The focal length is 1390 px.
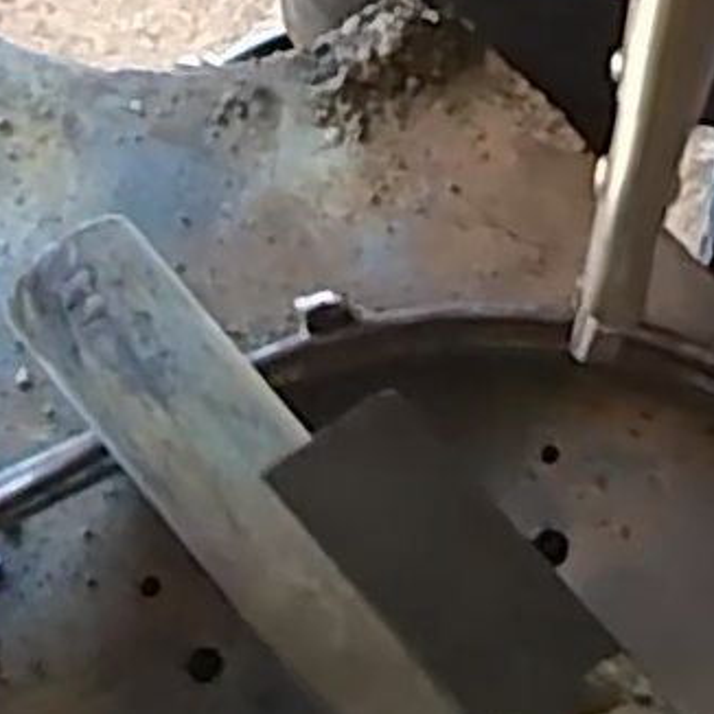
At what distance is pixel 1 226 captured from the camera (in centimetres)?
32.7

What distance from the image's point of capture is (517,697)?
0.670 feet

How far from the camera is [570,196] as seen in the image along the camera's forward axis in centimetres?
32.4

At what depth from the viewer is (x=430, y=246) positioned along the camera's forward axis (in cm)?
32.4

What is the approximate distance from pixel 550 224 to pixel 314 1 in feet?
0.695

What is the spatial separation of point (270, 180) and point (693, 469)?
0.117 metres

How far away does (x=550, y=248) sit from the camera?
32.2 centimetres

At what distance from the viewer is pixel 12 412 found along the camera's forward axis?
0.318 m

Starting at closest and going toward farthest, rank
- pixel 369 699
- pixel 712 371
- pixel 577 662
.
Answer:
pixel 577 662 < pixel 369 699 < pixel 712 371

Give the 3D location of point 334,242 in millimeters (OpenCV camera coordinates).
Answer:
(-5, -27, 324)

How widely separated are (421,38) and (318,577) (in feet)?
0.453

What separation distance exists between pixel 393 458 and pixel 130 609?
4.54 inches

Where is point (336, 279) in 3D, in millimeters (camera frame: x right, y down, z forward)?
(-5, -18, 322)

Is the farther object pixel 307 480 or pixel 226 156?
pixel 226 156

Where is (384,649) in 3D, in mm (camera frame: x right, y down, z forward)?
(5, 52, 254)

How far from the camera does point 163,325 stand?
0.273 metres

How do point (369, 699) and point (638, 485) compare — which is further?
point (638, 485)

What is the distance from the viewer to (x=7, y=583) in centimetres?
30.8

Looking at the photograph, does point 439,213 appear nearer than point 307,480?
No

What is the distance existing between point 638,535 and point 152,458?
110mm

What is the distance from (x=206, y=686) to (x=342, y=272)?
0.318 feet

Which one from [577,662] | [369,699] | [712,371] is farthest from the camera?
[712,371]

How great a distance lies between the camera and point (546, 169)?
0.326m
